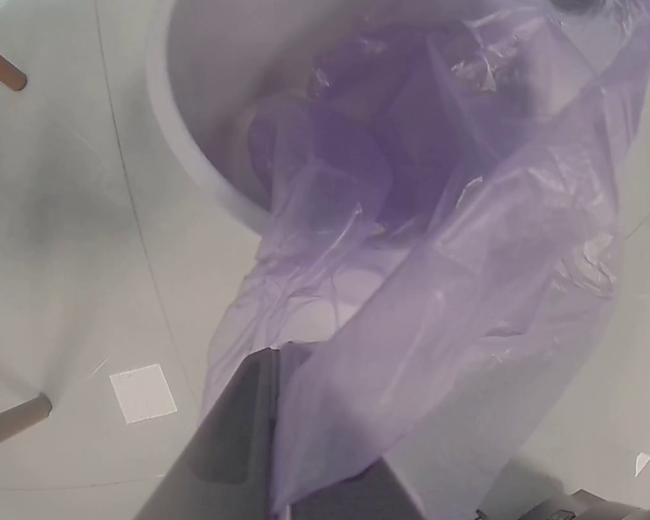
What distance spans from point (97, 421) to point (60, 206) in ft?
0.840

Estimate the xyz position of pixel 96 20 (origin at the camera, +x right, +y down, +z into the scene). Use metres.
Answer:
(-0.309, -0.316, 0.309)

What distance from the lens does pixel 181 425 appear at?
0.346m

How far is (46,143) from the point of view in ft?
0.999

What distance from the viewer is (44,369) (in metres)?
0.311

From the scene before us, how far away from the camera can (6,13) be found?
26.7 centimetres

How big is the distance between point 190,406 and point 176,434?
0.039m

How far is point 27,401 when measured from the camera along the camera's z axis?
27.8 centimetres

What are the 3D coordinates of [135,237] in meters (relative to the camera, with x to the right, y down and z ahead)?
(-0.210, -0.018, 0.338)

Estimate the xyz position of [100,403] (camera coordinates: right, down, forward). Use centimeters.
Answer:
(-24.4, 17.8, 32.6)

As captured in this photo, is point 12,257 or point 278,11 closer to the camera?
point 278,11

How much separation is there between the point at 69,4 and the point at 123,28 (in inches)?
4.38

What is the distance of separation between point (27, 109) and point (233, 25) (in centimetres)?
33.5

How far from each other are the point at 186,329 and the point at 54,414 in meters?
0.202

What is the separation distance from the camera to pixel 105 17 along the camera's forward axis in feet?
1.023

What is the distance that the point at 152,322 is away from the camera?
341mm

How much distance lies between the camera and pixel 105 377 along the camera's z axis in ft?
1.077

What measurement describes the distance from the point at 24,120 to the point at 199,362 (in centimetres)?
37.6

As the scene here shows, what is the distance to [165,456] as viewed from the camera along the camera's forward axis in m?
0.341

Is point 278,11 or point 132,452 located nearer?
point 278,11

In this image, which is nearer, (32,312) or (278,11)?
(278,11)
